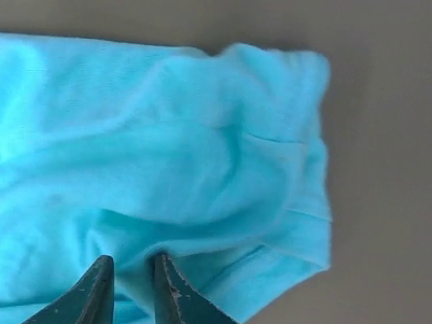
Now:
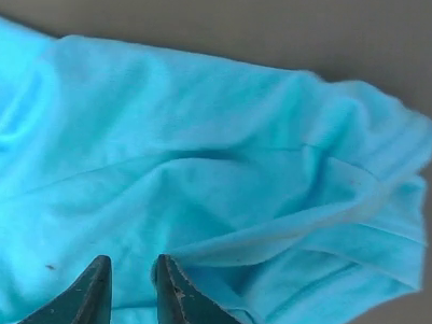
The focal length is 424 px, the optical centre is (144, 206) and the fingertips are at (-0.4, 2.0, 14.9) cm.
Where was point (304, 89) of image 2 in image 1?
[191, 63]
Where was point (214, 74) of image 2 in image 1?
[94, 58]
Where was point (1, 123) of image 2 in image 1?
out of view
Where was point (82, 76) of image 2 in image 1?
out of view
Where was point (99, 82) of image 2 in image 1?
out of view
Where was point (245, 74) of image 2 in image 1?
[125, 54]
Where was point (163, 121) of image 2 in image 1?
[46, 111]
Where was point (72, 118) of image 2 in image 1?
out of view
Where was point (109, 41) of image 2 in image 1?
out of view
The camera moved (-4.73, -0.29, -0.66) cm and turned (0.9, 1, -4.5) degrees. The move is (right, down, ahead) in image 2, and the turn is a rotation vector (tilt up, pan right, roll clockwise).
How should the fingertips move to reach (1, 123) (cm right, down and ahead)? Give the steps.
Same point in image 1: out of view, so can't triangulate
Depth by eye: about 18.2 cm
Right of the camera = (x - centre x) * depth / focal length = (1 - 144) * 18.2 / 424 = -6.1 cm
Down from the camera = (y - centre y) * depth / focal length = (123 - 206) * 18.2 / 424 = -3.6 cm
From the fingertips = (right, down, depth) - fingertips = (-6.1, -3.6, 18.2) - (-0.4, 2.0, 14.9) = (-5.7, -5.6, 3.3) cm
Between the fingers? no
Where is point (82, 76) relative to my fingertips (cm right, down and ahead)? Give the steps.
Same point in image 1: out of view, so can't triangulate
Depth by eye: about 16.5 cm
Right of the camera = (x - centre x) * depth / focal length = (82 - 144) * 16.5 / 424 = -2.4 cm
Down from the camera = (y - centre y) * depth / focal length = (76 - 206) * 16.5 / 424 = -5.1 cm
From the fingertips = (right, down, depth) - fingertips = (-2.4, -5.1, 16.5) - (-0.4, 2.0, 14.9) = (-2.0, -7.1, 1.6) cm
Between the fingers? no
